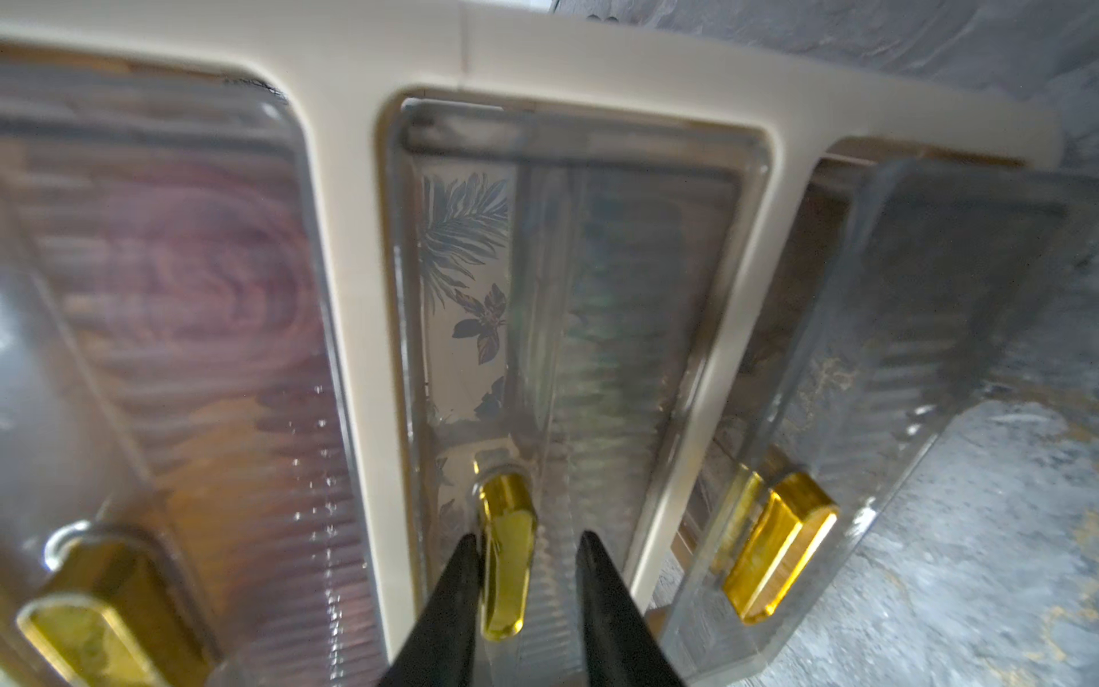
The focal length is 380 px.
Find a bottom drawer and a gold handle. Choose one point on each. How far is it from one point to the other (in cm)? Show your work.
Bottom drawer: at (952, 356), depth ≈ 10.2 cm
Gold handle: at (505, 553), depth ≈ 8.4 cm
Gap in the image plane ≈ 12.4 cm
Depth gap = 10.2 − 8.4 = 1.8 cm
Distance = √(gap in the image plane² + depth gap²) = √(12.4² + 1.8²) = 12.5 cm
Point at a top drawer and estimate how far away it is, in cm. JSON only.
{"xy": [178, 285], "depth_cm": 5.7}
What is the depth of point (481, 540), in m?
0.088
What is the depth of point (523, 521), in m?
0.082
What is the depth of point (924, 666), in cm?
12.2
